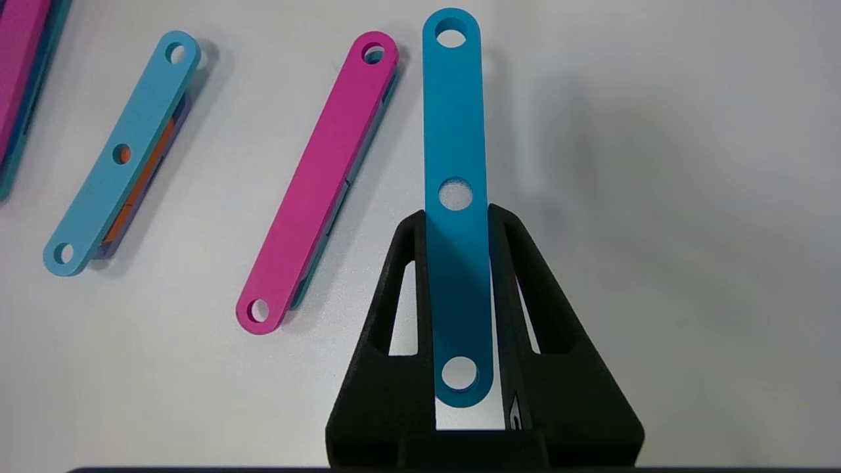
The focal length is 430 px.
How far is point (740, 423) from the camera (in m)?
0.149
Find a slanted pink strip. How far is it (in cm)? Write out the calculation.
Location: (322, 177)
Endpoints: (251, 332), (384, 34)
Size in the image = √((384 − 251)² + (332 − 34)²) = 326 px
True size ≈ 12.9 cm
Distance = focal length × true size ÷ size in the image = 430 × 12.9 ÷ 326 = 17.0 cm
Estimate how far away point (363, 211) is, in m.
0.177
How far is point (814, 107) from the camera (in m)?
0.155
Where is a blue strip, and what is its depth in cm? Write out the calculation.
Location: (453, 132)
Endpoints: (424, 209), (488, 206)
Size in the image = √((488 − 424)² + (209 − 206)²) = 64 px
True size ≈ 1.9 cm
Distance = focal length × true size ÷ size in the image = 430 × 1.9 ÷ 64 = 12.8 cm
